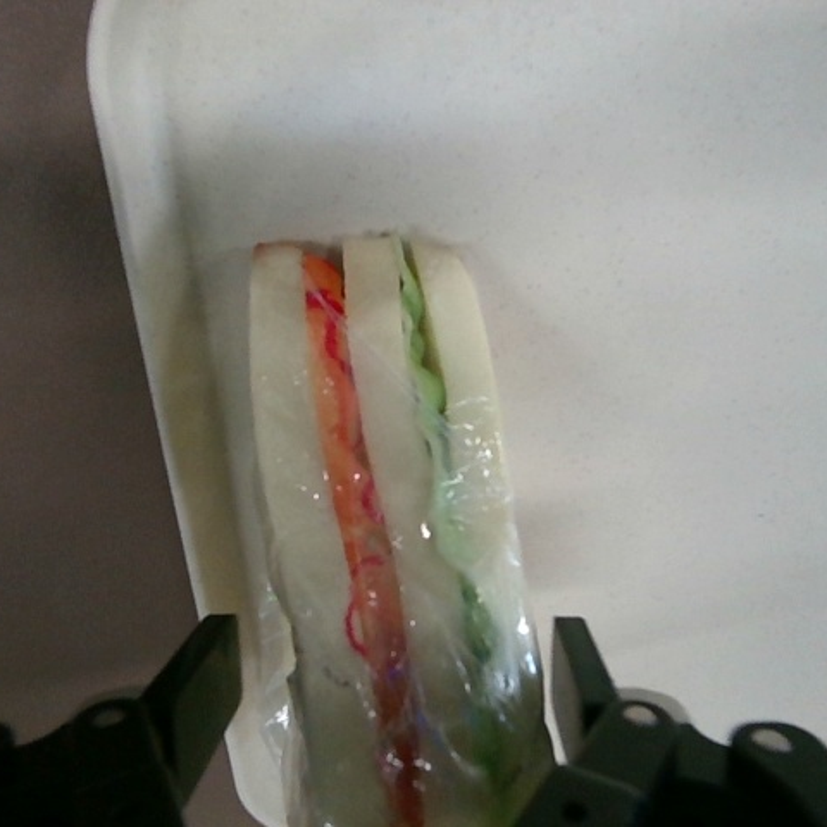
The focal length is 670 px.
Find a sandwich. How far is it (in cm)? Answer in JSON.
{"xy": [393, 555], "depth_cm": 12.5}
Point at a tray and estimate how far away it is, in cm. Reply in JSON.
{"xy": [717, 211], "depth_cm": 15.8}
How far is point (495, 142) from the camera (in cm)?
14.7
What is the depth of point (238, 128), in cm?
14.1
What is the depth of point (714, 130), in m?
0.150
